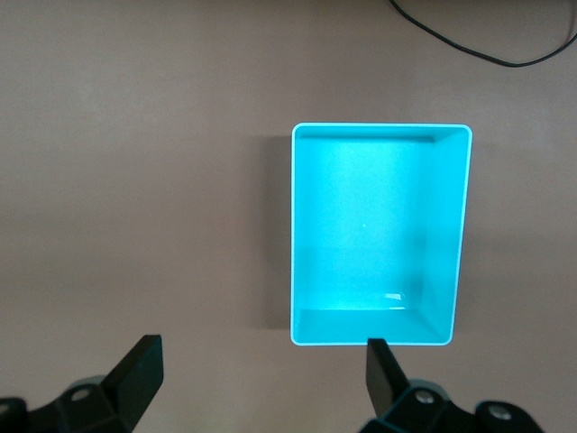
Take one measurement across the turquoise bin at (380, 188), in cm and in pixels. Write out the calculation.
True size ~ 25.8 cm
Opposite edges: (292, 233), (461, 235)
Size in the image = sqrt((461 - 292)**2 + (235 - 233)**2) = 169 px
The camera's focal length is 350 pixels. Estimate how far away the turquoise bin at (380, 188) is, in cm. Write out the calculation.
Distance = focal length * true size / size in the image = 350 * 25.8 / 169 = 53.4 cm
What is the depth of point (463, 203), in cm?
47.9
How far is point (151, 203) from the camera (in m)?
0.579
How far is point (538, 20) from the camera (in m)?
0.527
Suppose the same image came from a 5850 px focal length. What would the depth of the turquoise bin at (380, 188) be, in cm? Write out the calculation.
Distance = focal length * true size / size in the image = 5850 * 25.8 / 169 = 893.1 cm
